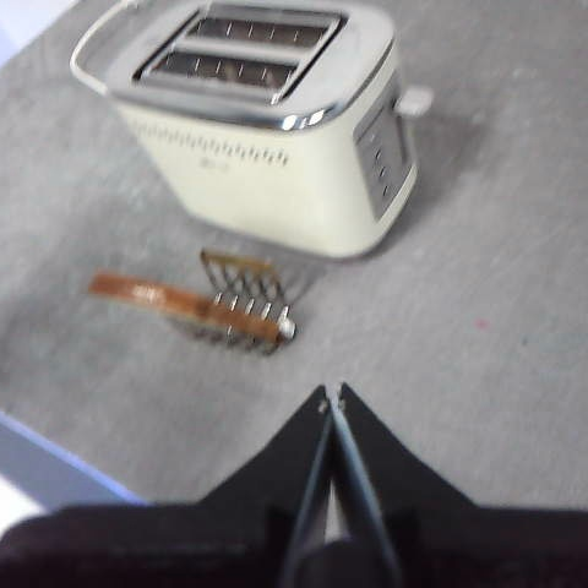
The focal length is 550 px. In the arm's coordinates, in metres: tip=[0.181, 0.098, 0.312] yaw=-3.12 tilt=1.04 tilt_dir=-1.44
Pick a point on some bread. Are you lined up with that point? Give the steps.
Bread: pixel (141, 293)
Spot straight below the gripper: below the picture
Offset right in the picture ≈ -0.169 m
Offset up in the picture ≈ 0.188 m
Picture right, in the arm's axes = (cos(yaw), sin(yaw)) = (cos(-3.12), sin(-3.12)) = (-1.000, -0.022)
Picture up, in the arm's axes = (-sin(yaw), cos(yaw)) = (0.022, -1.000)
Move = offset right * picture right + offset up * picture up = -0.169 * (-1.000, -0.022) + 0.188 * (0.022, -1.000) = (0.173, -0.184) m
Goal = tip + move = (0.181, 0.098) + (0.173, -0.184) = (0.354, -0.086) m
Length of the move = sqrt(0.173^2 + (-0.184)^2) = 0.253 m
Lined up (within 0.02 m)? 0.253 >= 0.02, so no
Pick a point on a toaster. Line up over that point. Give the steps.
Toaster: pixel (276, 161)
Spot straight below the gripper: below the picture
Offset right in the picture ≈ -0.073 m
Offset up in the picture ≈ 0.291 m
Picture right, in the arm's axes = (cos(yaw), sin(yaw)) = (cos(-3.12), sin(-3.12)) = (-1.000, -0.022)
Picture up, in the arm's axes = (-sin(yaw), cos(yaw)) = (0.022, -1.000)
Move = offset right * picture right + offset up * picture up = -0.073 * (-1.000, -0.022) + 0.291 * (0.022, -1.000) = (0.079, -0.289) m
Goal = tip + move = (0.181, 0.098) + (0.079, -0.289) = (0.260, -0.191) m
Length of the move = sqrt(0.079^2 + (-0.289)^2) = 0.300 m
Lined up already (within 0.02 m)? 0.300 >= 0.02, so no
